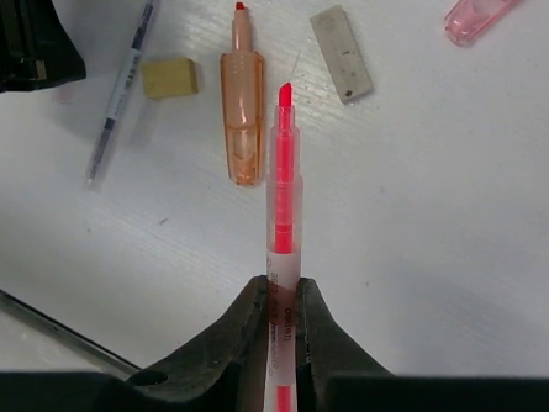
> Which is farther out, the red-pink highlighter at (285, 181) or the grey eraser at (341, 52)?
the grey eraser
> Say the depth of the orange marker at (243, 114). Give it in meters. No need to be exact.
0.31 meters
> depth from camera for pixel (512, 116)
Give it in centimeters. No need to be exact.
29 centimeters
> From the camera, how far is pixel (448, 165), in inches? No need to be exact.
12 inches
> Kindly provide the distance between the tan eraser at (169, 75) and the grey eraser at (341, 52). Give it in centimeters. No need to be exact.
11 centimeters
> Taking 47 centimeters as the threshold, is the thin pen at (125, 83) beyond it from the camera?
nope
